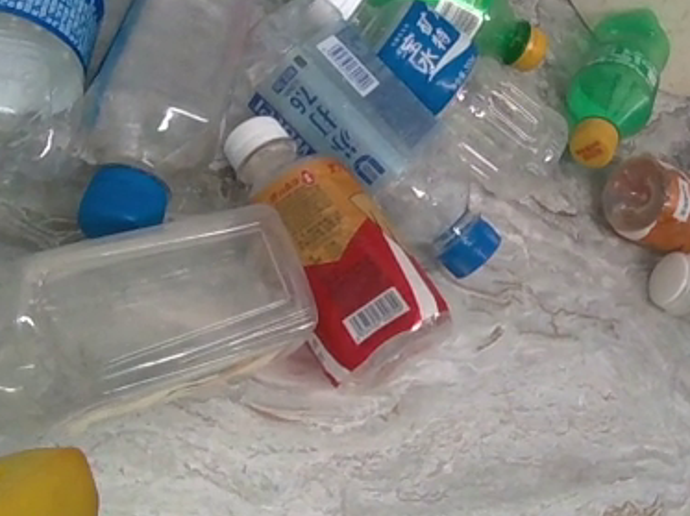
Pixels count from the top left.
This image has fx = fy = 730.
To touch the blue cap at (124, 198) and then the white cap at (259, 130), should the gripper travel to the left or right?

right

With the camera looking straight north, which compass direction, east or west, leads from the white cap at (259, 130) toward the blue cap at (124, 198)?

west

